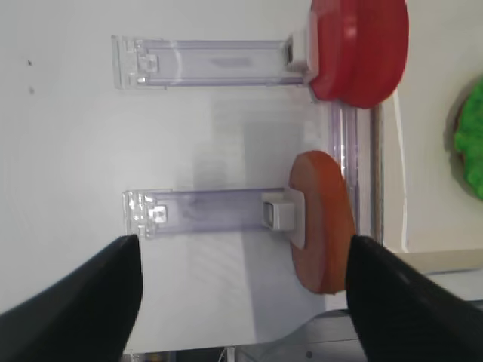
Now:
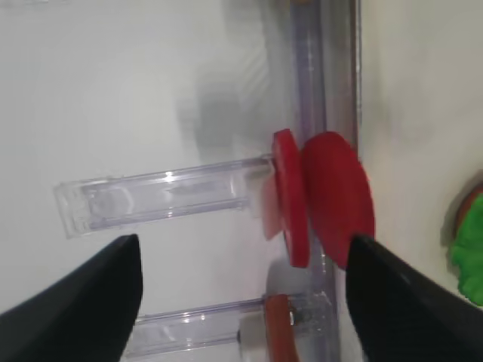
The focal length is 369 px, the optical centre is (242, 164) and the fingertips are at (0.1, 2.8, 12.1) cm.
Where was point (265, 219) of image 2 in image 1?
[310, 52]
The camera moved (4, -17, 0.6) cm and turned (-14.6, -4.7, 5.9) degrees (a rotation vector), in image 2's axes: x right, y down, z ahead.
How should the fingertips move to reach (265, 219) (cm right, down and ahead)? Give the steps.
Same point in image 1: (310, 52)
Lens distortion: small
With the camera's turn undone = (310, 52) rotated by (14.6, 4.7, -5.9) degrees = (334, -75)
Shift in y = -75 − 219 = -294 px
Pixels from centre = -75 − 164 = -239 px
Depth = (focal length × move down − pixels from centre × move ahead) ÷ shift = (369 × (-17) − (-239) × 0.6) ÷ (-294) = (-6273 − (-143.4)) ÷ (-294) = -6129.6 ÷ (-294) = 20.8 cm
Right of the camera = (x − centre x) × depth ÷ focal length = (265 − 242) × 20.8 ÷ 369 = 1.3 cm
Down from the camera = (y − centre y) × depth ÷ focal length = (219 − 164) × 20.8 ÷ 369 = 3.1 cm
From the fingertips = (right, down, depth) − fingertips = (1.3, 3.1, 20.8) − (0.1, 2.8, 12.1) = (1.2, 0.3, 8.7) cm
Between the fingers? no
